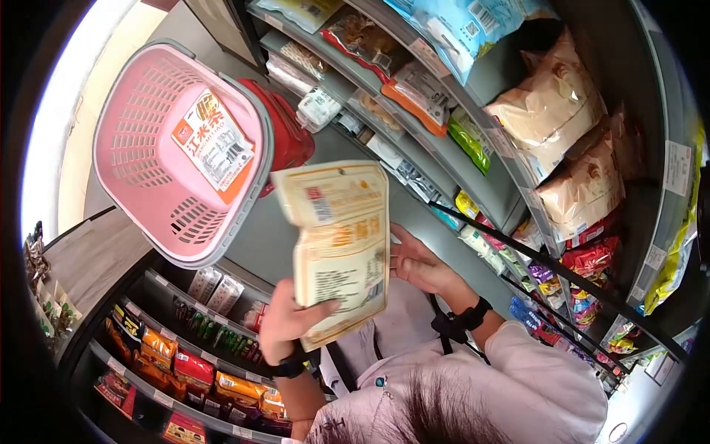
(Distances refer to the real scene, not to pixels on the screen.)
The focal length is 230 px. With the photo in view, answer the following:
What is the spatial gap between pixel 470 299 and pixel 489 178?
394 millimetres

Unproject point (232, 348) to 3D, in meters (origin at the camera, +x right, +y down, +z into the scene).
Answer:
(-0.556, 0.536, 0.693)

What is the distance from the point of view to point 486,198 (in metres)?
0.576

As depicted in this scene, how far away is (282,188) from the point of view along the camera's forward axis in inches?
8.25

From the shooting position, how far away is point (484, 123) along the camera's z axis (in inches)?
9.93

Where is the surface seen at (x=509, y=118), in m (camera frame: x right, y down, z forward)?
(0.176, -0.123, 0.225)

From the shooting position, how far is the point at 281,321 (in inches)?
9.15

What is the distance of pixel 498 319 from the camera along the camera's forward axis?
11.53 inches

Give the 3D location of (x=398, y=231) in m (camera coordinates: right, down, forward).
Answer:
(0.044, 0.021, 0.335)

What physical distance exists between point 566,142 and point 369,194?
0.283 m

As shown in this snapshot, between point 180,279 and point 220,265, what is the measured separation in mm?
264

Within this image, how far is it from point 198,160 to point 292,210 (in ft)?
1.472

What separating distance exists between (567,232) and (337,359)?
53.1 centimetres

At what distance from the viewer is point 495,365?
223mm

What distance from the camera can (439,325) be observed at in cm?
34.4

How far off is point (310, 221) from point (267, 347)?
0.570 feet

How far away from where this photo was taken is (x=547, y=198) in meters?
0.294

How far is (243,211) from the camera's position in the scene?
29.6 centimetres
